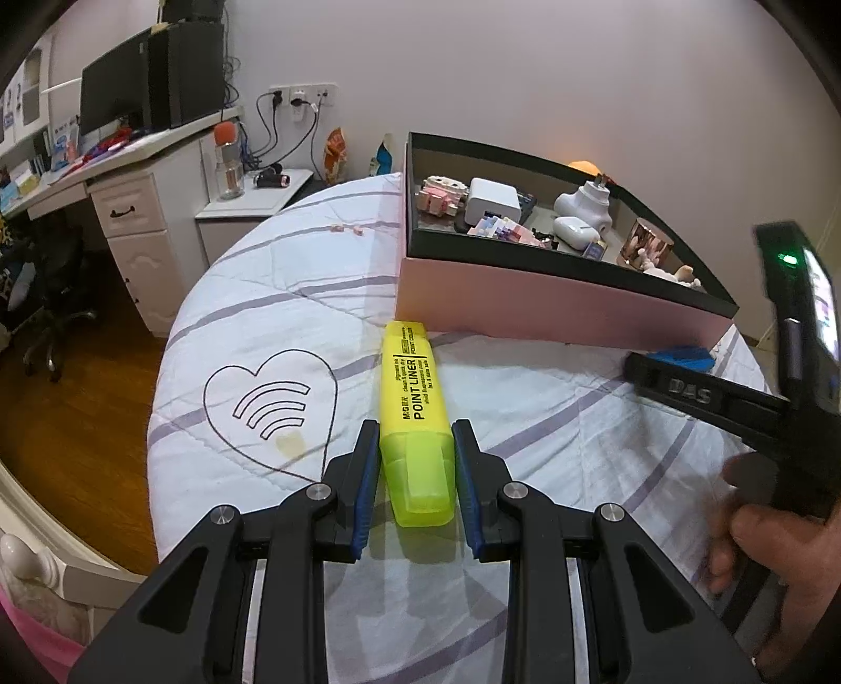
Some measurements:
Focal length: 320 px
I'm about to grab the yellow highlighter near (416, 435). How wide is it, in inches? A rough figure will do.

1 in

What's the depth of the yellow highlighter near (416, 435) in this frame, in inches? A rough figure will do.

4 in

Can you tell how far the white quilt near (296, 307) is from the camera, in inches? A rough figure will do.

7 in

